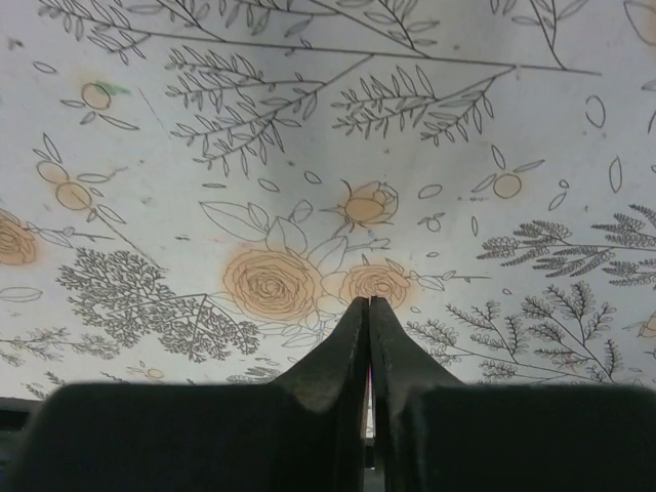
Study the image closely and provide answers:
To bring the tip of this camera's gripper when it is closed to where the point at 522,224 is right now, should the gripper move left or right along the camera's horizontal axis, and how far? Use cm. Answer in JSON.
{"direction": "right", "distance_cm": 5.5}

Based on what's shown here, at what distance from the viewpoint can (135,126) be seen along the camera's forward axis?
14.6 cm

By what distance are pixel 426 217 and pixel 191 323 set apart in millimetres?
115

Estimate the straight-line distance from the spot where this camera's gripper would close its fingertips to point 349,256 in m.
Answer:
0.026

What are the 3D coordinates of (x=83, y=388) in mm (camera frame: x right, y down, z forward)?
(-19, 11, 36)

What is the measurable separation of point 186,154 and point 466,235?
100 mm

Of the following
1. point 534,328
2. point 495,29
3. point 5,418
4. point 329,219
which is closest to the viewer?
point 495,29

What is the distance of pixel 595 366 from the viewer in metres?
0.192

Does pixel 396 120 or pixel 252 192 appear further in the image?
pixel 252 192

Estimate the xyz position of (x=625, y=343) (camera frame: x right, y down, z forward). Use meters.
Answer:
(0.131, 0.043, 0.182)

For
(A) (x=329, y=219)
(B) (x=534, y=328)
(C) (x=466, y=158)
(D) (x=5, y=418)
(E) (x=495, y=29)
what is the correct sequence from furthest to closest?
(D) (x=5, y=418) → (B) (x=534, y=328) → (A) (x=329, y=219) → (C) (x=466, y=158) → (E) (x=495, y=29)

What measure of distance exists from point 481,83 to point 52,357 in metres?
0.229

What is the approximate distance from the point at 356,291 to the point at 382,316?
0.059m

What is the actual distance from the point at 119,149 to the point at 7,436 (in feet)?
0.754

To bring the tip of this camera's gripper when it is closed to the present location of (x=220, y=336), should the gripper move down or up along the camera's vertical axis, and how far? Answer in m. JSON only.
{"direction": "down", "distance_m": 0.021}

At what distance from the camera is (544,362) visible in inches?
7.64

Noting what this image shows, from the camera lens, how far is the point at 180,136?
146 mm

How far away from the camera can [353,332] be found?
0.108 m

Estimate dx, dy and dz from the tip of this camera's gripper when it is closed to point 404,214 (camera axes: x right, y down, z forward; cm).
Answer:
(1.3, -3.1, 0.6)

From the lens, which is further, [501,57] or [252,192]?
[252,192]

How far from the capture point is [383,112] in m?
0.133

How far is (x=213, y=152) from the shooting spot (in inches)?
5.85

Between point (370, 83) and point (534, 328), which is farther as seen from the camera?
point (534, 328)

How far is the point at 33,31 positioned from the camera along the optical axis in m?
0.132

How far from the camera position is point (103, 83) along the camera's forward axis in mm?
139

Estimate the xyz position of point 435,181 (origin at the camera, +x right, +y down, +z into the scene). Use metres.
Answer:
(0.036, -0.021, 0.145)

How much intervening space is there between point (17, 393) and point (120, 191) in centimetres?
16.2
